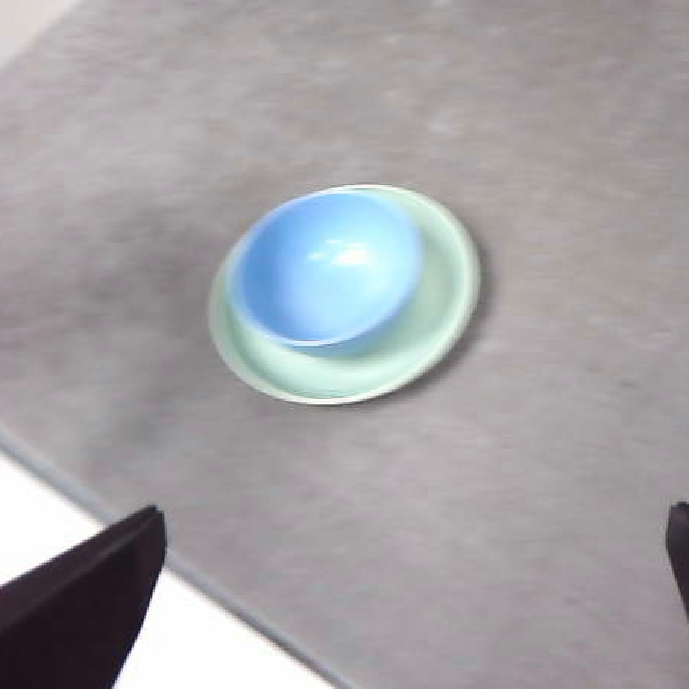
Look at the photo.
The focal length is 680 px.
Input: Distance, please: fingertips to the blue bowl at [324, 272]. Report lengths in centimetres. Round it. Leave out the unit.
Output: 42
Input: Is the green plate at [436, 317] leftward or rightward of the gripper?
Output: right
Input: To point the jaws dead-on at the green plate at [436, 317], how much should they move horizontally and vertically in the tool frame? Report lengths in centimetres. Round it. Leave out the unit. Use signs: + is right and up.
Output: 1, -8
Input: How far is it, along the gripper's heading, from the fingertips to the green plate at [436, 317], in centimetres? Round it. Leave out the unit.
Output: 38
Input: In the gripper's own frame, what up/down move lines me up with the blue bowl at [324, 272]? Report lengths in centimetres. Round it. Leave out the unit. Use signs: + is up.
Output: -5
